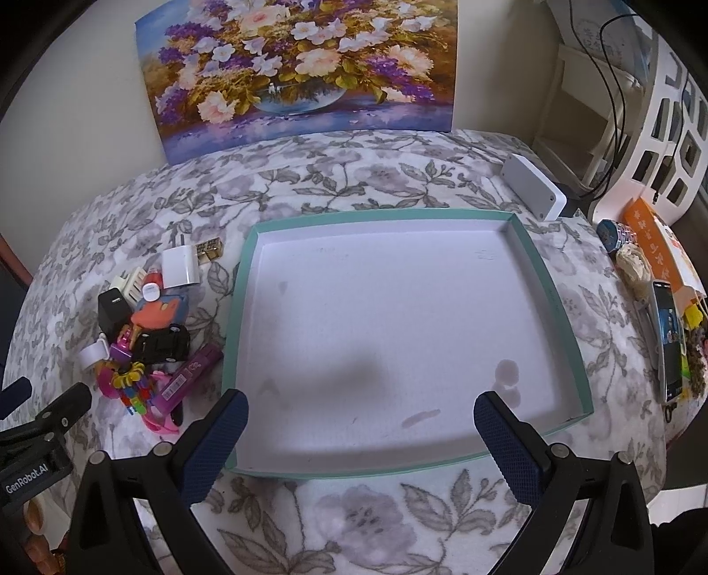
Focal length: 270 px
Question: In the actual world, the white box at (533, 192) is how far from the empty teal tray at (239, 301)? Reply in plain English.
Answer: The distance separating the white box at (533, 192) and the empty teal tray at (239, 301) is roughly 0.390 m.

Question: How much farther away does the white box at (533, 192) sit than the point at (415, 476)? Reply in plain English.
Answer: The front-to-back separation from the point at (415, 476) back to the white box at (533, 192) is 0.124 m.

Question: In three-dimensional space, how far apart are the point at (280, 193) and the point at (171, 285)? Reply in plain English.
Answer: The direct distance between the point at (280, 193) and the point at (171, 285) works out to 0.186 m.

Question: Say which is nearer to the lens: the point at (303, 228) or the empty teal tray at (239, 301). Reply in plain English.
Answer: In the comparison between the point at (303, 228) and the empty teal tray at (239, 301), the closer to the camera is the empty teal tray at (239, 301).

Question: What is the direct line distance between the point at (192, 216) and the point at (303, 228)? Reply in plain English.
Answer: The point at (192, 216) and the point at (303, 228) are 0.191 m apart.

Question: Farther one, the point at (280, 193) or the point at (294, 302)? Reply in plain English.
Answer: Depth comparison of the point at (280, 193) and the point at (294, 302): the farther is the point at (280, 193).

